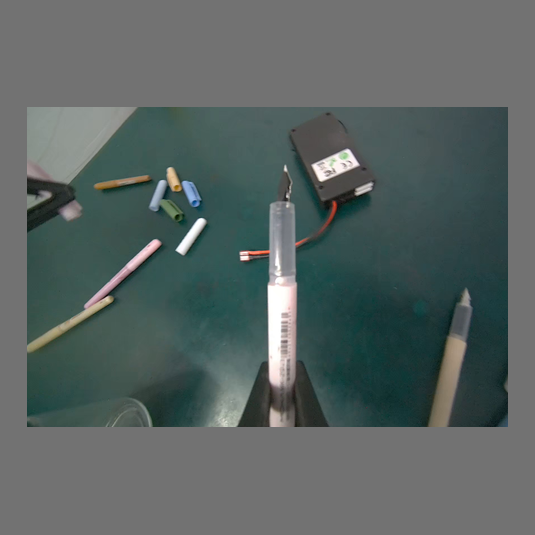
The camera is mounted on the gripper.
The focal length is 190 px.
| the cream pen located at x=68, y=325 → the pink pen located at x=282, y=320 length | 0.37m |
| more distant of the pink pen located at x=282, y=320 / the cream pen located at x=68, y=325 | the cream pen |
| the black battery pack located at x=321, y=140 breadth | 0.07m |
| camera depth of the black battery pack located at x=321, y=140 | 0.26m |
